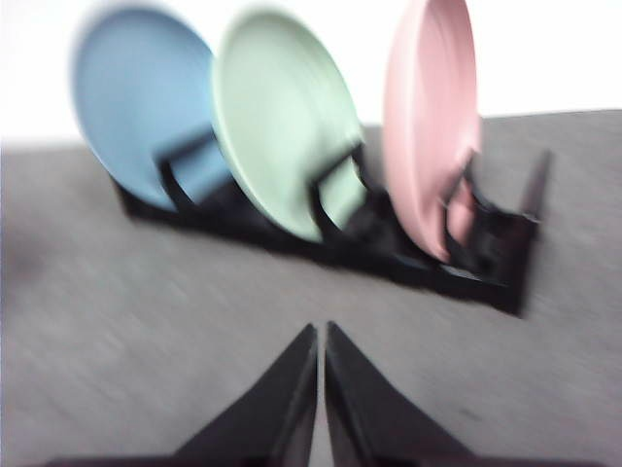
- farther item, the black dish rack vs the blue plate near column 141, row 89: The blue plate
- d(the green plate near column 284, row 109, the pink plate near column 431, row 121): 135 millimeters
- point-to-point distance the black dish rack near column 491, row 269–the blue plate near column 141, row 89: 381 millimeters
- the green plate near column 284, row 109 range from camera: 410 millimeters
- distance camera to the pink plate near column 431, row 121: 369 millimeters
